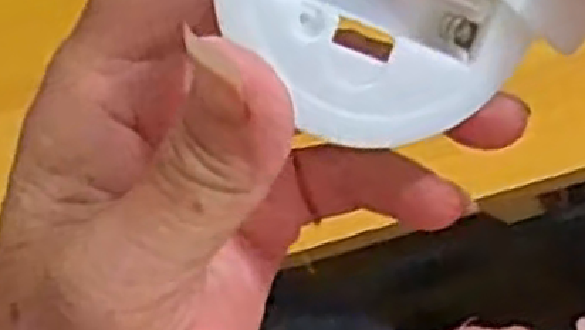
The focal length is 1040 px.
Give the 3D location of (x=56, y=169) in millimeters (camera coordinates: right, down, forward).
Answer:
(-45, 1, 206)

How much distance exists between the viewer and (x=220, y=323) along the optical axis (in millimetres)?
242

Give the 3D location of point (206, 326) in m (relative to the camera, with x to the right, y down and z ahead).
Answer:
(-0.019, 0.036, 0.240)

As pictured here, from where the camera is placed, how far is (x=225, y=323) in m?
0.242

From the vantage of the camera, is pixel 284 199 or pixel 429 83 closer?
pixel 429 83

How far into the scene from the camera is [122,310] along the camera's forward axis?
19.0cm

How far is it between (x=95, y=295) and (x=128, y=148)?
3.2 centimetres

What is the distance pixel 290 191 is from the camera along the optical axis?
0.804 feet

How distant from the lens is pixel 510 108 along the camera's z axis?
0.210 metres

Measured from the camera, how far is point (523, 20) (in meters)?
0.203

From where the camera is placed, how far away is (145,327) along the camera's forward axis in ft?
0.640

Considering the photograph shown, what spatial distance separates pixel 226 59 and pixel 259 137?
1.7cm

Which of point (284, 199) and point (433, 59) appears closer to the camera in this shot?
point (433, 59)

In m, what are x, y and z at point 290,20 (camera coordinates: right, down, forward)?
(0.000, -0.026, 0.190)

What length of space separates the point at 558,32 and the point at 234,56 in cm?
7.2

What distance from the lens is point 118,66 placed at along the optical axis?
0.201m

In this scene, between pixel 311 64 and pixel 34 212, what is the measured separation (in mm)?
61

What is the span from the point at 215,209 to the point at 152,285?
1.7 cm

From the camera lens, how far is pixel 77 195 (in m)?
0.207

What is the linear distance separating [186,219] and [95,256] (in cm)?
1.7
